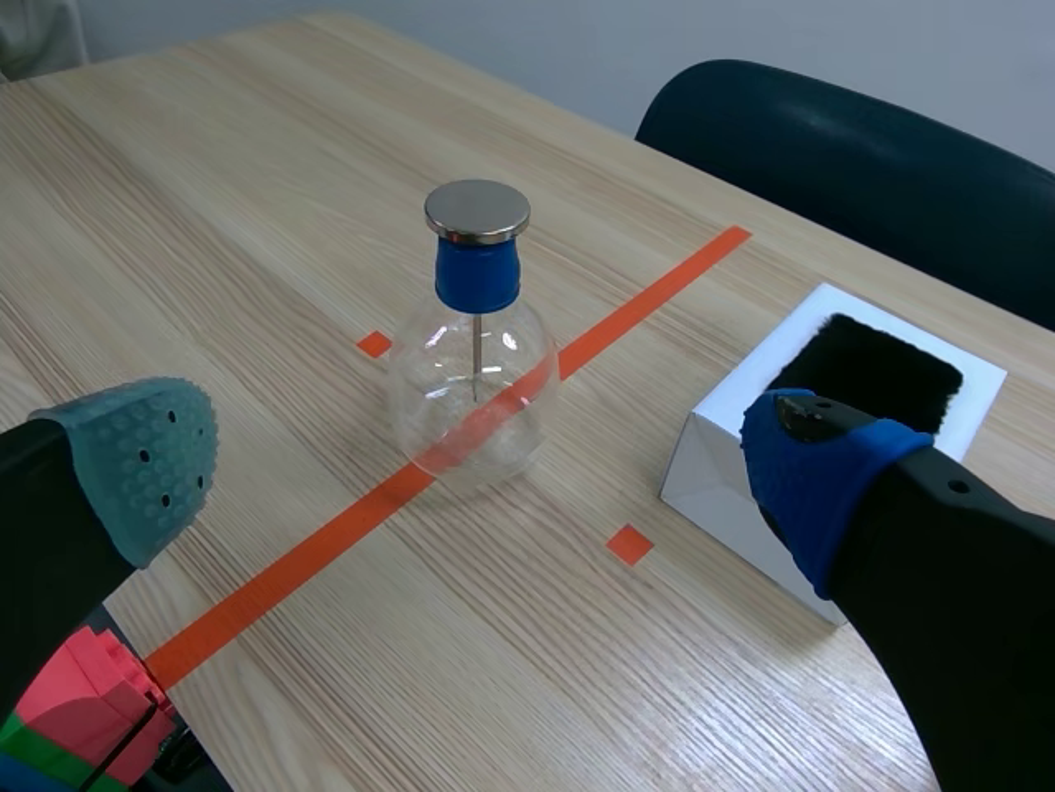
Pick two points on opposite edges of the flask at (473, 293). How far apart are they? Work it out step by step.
True size ≈ 16.2 cm
Endpoints: (473, 180), (473, 485)
Size in the image = 485 - 180 = 305 px
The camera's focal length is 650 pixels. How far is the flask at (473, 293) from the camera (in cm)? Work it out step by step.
Distance = focal length · true size / size in the image = 650 · 16.2 / 305 = 34.5 cm
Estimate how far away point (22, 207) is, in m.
0.519
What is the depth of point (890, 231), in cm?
60.3
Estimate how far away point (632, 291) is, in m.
0.505
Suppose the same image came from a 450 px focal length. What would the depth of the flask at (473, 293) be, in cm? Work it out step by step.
Distance = focal length · true size / size in the image = 450 · 16.2 / 305 = 23.9 cm
